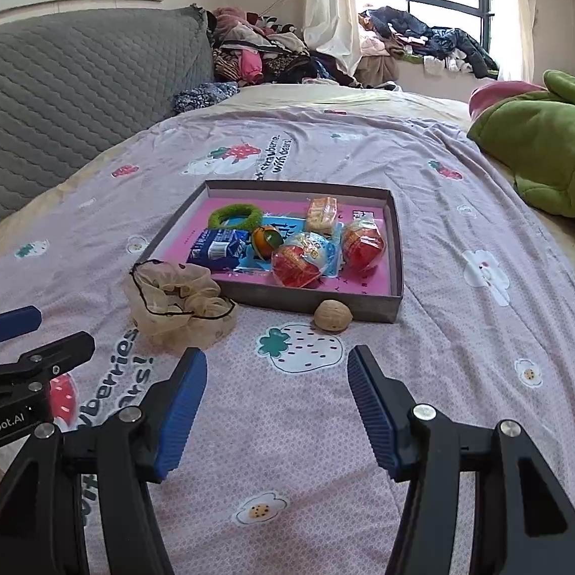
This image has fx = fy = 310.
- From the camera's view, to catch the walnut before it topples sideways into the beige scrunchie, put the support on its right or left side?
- Left
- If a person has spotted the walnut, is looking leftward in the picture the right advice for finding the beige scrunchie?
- Yes
